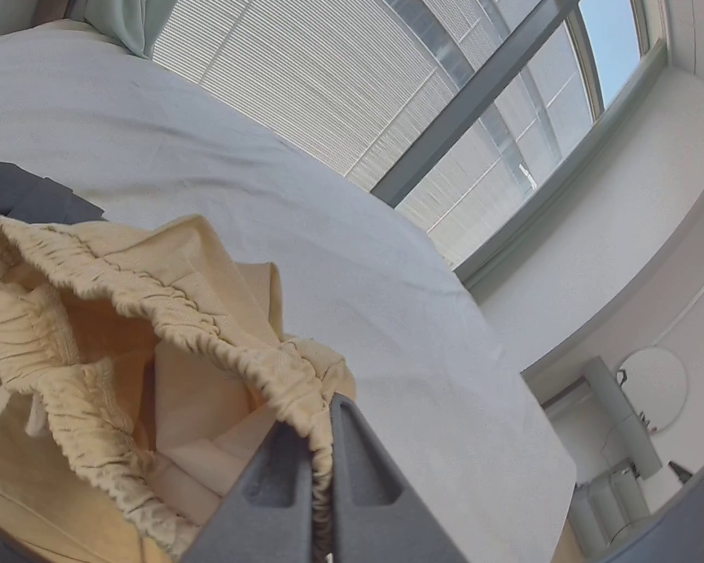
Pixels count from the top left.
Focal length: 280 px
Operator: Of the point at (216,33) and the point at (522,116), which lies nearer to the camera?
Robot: the point at (216,33)
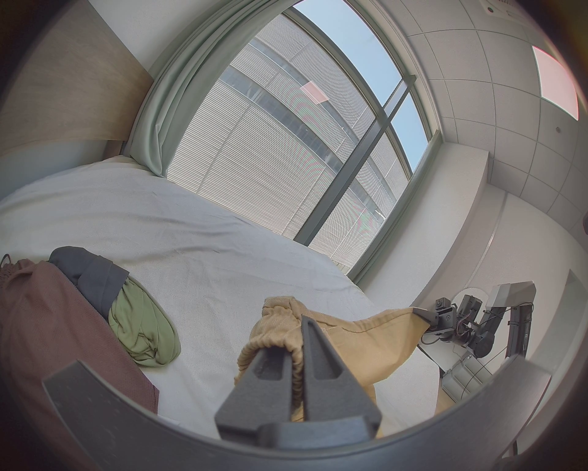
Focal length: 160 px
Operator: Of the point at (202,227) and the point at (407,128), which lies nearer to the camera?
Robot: the point at (202,227)
